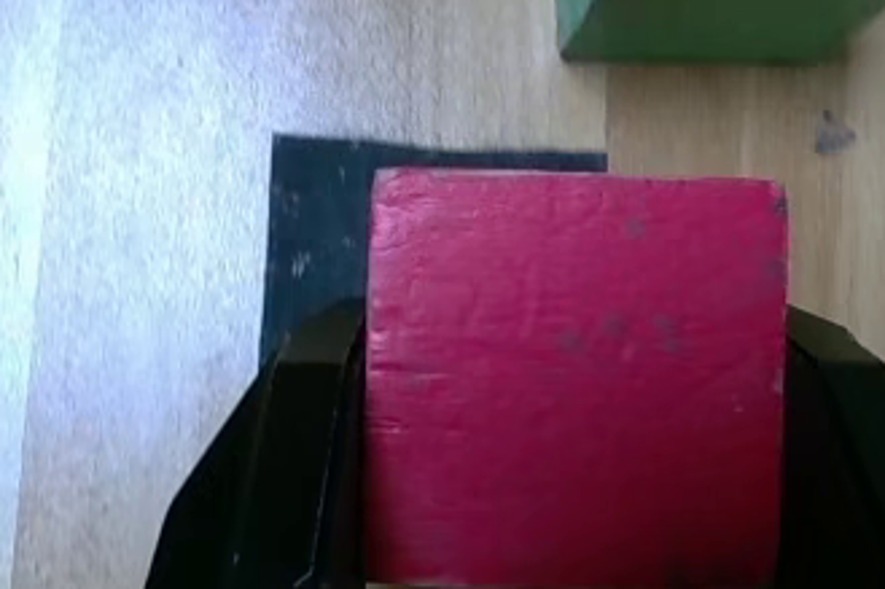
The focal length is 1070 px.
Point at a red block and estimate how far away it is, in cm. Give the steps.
Location: (574, 380)
Opposite edges: (369, 375), (780, 388)
Size in pixels = sqrt((780 - 369)^2 + (388 - 375)^2) = 411 px
Actual size ≈ 4.0 cm
Distance = focal length * actual size / size in pixels = 1070 * 4.0 / 411 = 10.4 cm
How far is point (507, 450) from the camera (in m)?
0.10
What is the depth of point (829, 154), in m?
0.16
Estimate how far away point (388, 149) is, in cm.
15.5
